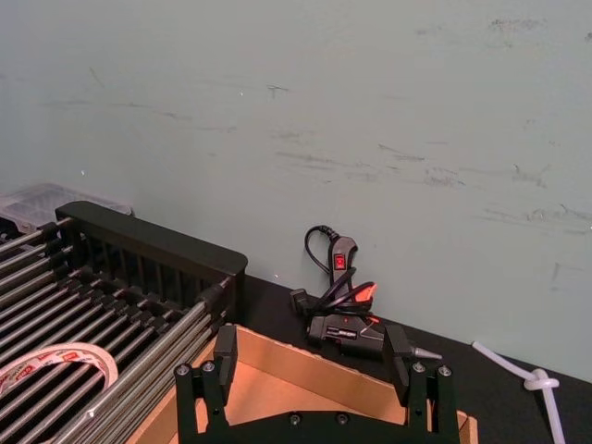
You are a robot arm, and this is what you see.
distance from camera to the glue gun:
335 mm
